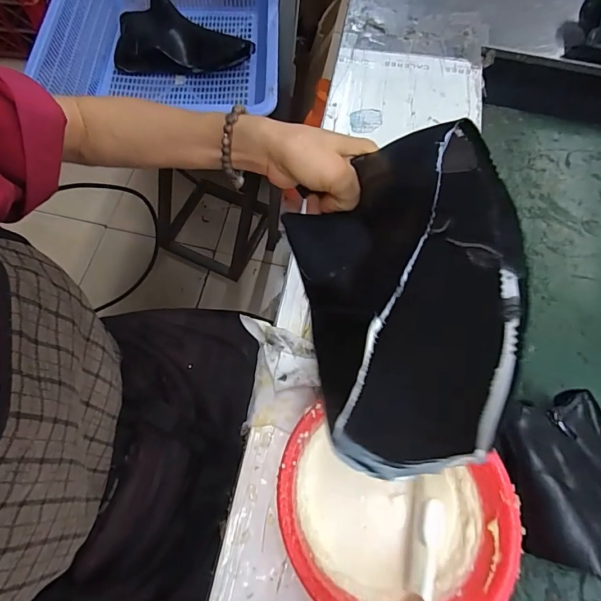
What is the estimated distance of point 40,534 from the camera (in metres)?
0.237

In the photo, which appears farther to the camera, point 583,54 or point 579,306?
point 583,54

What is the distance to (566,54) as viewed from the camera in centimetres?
67.9

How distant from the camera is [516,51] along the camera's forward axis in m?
0.681

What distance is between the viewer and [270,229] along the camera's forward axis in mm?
1364

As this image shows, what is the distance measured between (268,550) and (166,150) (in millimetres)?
397

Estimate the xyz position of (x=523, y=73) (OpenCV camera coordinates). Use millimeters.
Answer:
(410, -426, 753)

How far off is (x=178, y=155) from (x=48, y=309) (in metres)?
0.198

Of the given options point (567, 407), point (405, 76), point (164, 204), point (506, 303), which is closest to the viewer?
point (506, 303)

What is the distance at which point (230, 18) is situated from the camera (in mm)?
790

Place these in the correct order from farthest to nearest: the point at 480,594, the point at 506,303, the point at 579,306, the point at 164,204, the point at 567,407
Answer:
the point at 164,204
the point at 579,306
the point at 567,407
the point at 480,594
the point at 506,303

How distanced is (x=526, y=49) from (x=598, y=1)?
0.161 meters

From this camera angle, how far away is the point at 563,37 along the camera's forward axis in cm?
68.3

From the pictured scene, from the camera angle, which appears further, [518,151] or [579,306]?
[518,151]

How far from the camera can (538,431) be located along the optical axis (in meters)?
0.463

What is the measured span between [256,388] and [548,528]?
0.989ft

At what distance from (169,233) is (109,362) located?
1.069m

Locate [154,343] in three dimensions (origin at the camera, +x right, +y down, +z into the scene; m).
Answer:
(-0.190, 0.054, 0.510)

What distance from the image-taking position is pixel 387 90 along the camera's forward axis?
628 millimetres

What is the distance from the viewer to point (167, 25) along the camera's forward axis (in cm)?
68.7

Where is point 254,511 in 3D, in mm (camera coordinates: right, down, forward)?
(-50, 207, 423)

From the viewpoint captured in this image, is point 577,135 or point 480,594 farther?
point 577,135

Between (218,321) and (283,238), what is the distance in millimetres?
827
